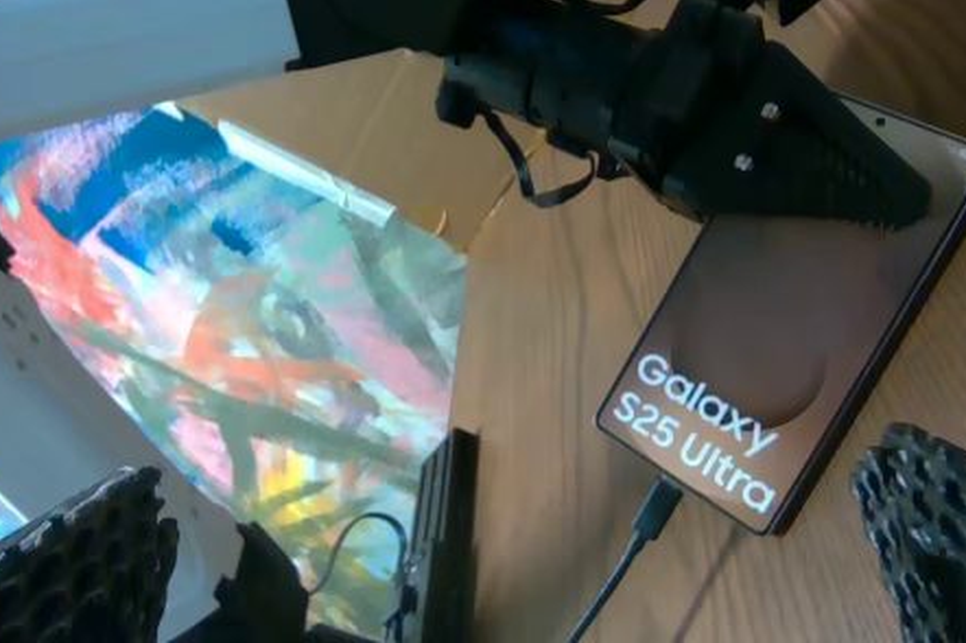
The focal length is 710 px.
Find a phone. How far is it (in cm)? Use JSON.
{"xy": [794, 294], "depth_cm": 25.8}
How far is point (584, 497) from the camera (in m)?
0.393
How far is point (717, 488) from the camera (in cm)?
26.4
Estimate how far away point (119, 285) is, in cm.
102.4
